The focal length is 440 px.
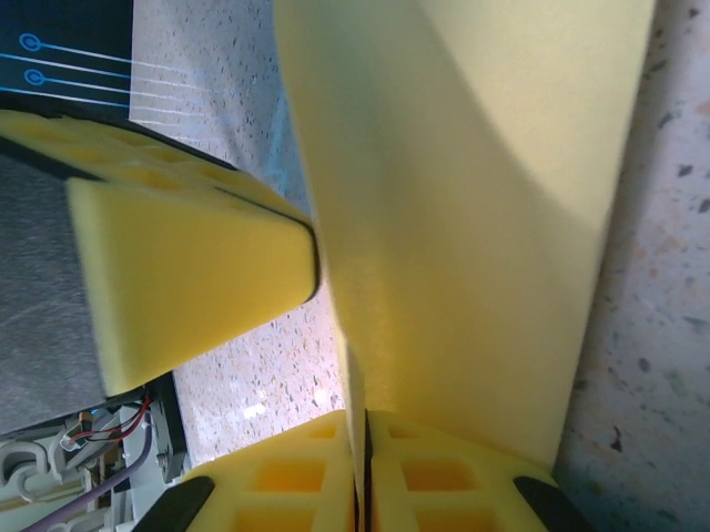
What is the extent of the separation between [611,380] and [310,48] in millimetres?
112

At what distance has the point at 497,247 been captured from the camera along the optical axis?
0.235 ft

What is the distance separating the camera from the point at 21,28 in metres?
0.417

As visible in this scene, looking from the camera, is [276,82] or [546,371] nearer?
[546,371]

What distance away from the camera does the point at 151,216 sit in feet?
0.213

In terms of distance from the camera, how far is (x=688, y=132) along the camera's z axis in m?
0.052

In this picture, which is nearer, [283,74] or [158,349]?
[158,349]

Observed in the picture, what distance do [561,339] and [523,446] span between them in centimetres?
2.1

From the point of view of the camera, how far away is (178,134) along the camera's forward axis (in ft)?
0.925

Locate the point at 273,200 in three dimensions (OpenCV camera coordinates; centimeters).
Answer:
(-1.8, -1.5, 9.2)

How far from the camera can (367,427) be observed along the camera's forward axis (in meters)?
0.079

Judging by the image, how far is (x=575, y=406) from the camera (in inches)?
2.58

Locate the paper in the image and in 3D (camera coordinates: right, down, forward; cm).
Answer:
(477, 222), at (2.1, -0.8, 7.4)

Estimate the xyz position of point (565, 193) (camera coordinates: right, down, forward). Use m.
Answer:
(0.030, -0.011, 0.062)

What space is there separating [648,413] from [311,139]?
105mm

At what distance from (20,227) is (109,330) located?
1.9 cm

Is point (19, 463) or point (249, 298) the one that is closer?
point (249, 298)

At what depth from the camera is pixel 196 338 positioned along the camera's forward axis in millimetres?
73
